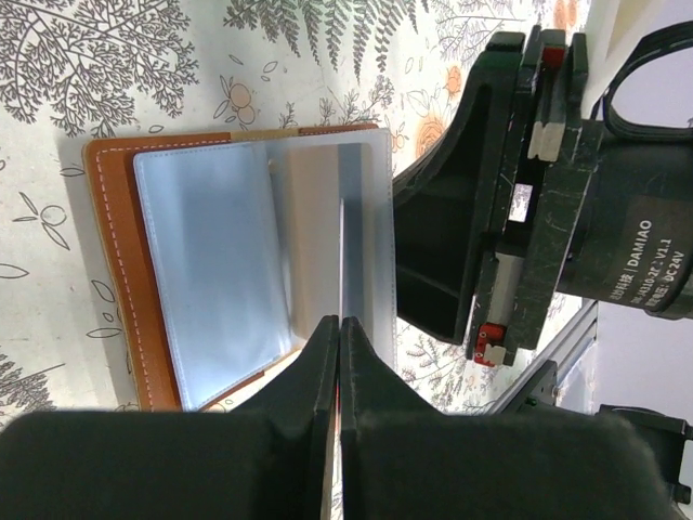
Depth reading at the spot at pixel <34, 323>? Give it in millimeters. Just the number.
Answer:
143
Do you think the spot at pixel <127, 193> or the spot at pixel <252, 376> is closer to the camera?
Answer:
spot at pixel <127, 193>
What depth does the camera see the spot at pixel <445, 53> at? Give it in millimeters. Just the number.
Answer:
308
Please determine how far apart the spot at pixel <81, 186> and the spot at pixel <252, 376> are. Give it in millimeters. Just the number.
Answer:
100
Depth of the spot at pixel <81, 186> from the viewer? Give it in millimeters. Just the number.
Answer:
150
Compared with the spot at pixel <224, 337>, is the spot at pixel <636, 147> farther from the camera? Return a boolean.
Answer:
False
